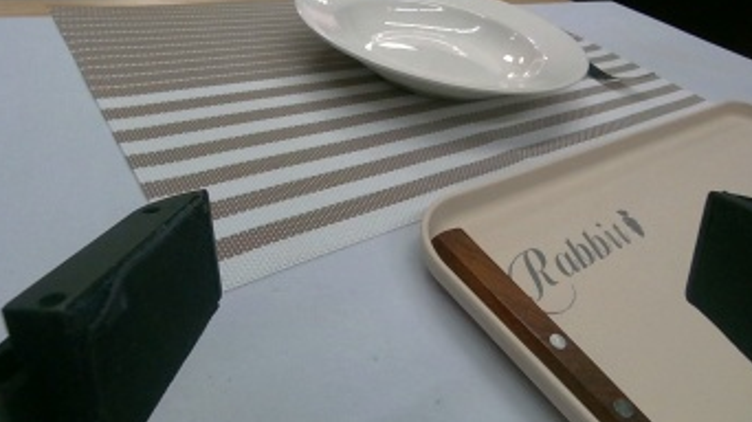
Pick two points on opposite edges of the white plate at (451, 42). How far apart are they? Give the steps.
True size ≈ 19.7 cm
Edge pixels: (296, 4), (583, 76)
Size in pixels = sqrt((583 - 296)^2 + (76 - 4)^2) = 296 px
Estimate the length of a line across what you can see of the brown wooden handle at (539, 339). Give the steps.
True size ≈ 1.3 cm
Edge pixels: (530, 348), (556, 323)
Size in pixels = sqrt((556 - 530)^2 + (348 - 323)^2) = 36 px
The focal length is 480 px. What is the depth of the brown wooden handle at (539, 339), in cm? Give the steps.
Distance from the camera = focal length * true size / size in pixels = 480 * 1.3 / 36 = 17.3 cm
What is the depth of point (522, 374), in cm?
16.6
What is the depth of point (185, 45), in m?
0.322
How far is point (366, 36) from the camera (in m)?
0.363
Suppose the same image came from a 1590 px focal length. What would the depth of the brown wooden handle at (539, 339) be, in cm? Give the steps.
Distance from the camera = focal length * true size / size in pixels = 1590 * 1.3 / 36 = 57.4 cm
